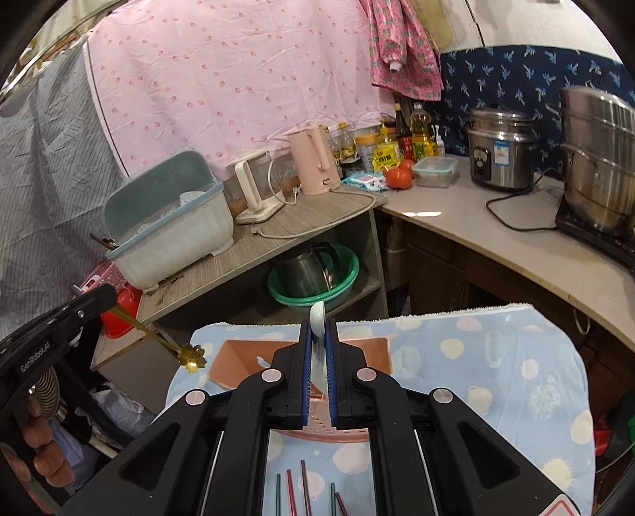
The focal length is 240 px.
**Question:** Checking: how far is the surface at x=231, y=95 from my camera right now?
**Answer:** Along the camera's viewing axis, the surface at x=231, y=95 is 68.0 cm out.

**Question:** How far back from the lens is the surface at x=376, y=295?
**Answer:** In camera coordinates, the surface at x=376, y=295 has a depth of 97.1 cm.

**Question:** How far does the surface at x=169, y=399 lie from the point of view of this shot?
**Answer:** Judging by eye, the surface at x=169, y=399 is 36.0 cm from the camera.

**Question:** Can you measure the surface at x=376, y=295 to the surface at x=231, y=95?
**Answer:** A string stretched from the surface at x=376, y=295 to the surface at x=231, y=95 would measure 95.2 cm.

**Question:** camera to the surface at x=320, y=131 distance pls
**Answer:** The surface at x=320, y=131 appears at a camera distance of 71.3 cm.

